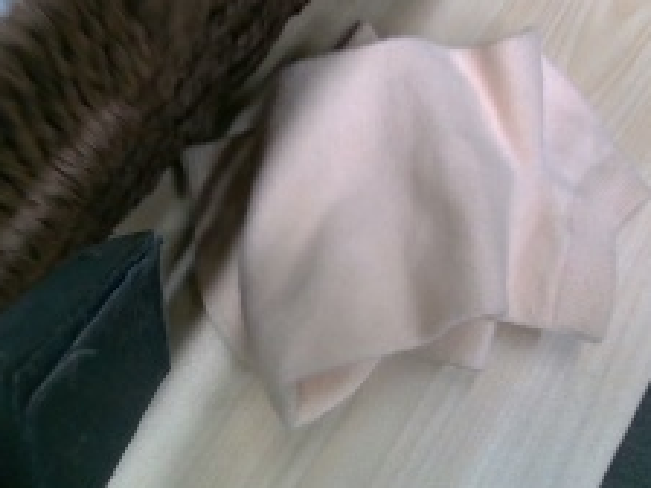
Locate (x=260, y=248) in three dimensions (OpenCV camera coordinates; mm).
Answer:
(-17, 1, 166)

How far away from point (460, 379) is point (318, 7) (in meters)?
0.124

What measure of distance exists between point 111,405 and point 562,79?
0.183 m

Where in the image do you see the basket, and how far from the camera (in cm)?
[45,120], 8.5 cm

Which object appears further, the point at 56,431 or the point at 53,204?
the point at 53,204

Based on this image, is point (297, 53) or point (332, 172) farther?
point (297, 53)

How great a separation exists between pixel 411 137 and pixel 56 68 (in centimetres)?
9.9

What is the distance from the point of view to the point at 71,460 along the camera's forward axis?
0.234 ft

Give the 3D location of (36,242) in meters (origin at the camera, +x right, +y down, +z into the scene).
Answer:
(-0.040, 0.000, 0.091)

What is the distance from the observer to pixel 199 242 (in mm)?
178

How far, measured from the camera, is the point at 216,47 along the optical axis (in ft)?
0.499

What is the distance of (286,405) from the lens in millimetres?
175

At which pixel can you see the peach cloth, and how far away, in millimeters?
(422,190), 163 millimeters

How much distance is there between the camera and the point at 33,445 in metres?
0.063

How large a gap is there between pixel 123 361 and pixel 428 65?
0.374 ft

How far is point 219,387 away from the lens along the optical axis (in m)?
0.177

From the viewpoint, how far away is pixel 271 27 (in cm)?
18.1

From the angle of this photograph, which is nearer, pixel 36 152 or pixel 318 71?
pixel 36 152

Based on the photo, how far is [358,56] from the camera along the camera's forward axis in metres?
0.164
